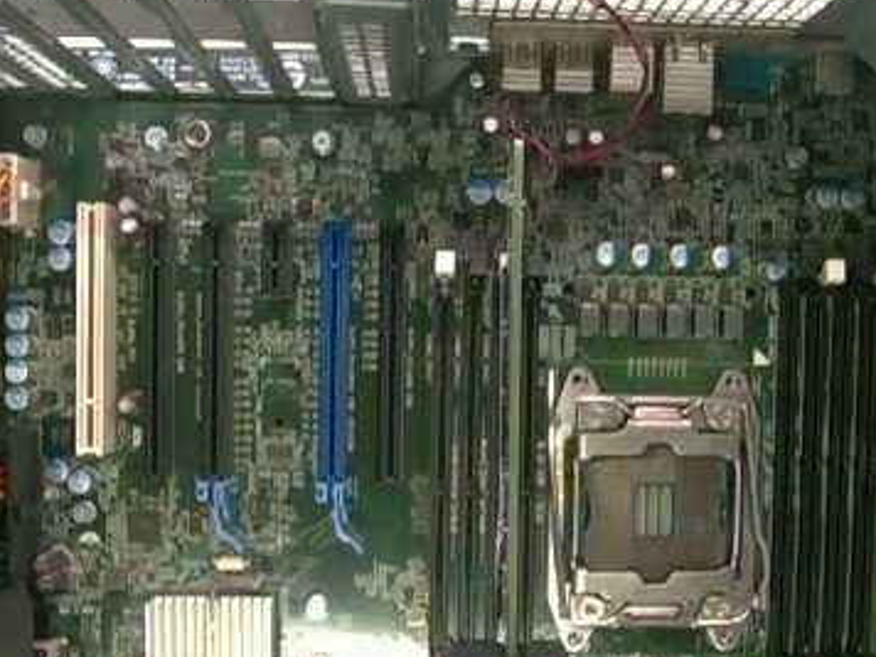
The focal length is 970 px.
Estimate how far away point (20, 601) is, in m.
0.31
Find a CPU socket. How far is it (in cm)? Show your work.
Location: (653, 535)
Edges: (657, 397), (657, 626)
Size in pixels = 626 - 397 = 229 px
Real size ≈ 8.3 cm
Depth = focal length · real size / size in pixels = 970 · 8.3 / 229 = 35.2 cm
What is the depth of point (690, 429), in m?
0.35
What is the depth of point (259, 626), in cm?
34.1
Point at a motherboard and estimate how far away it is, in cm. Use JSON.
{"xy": [380, 387], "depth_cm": 33.7}
